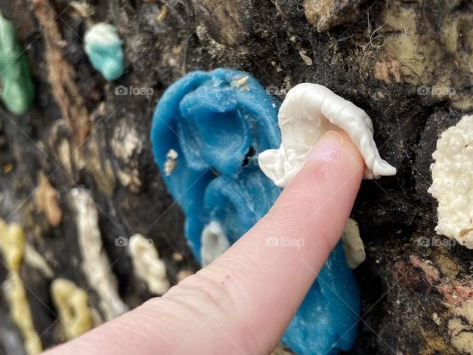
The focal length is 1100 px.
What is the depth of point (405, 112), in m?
0.189
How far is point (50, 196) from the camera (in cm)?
30.8
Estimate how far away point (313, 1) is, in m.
0.193
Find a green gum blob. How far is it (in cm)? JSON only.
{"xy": [8, 63], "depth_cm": 29.3}
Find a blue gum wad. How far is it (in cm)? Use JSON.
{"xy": [243, 193], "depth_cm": 22.0}
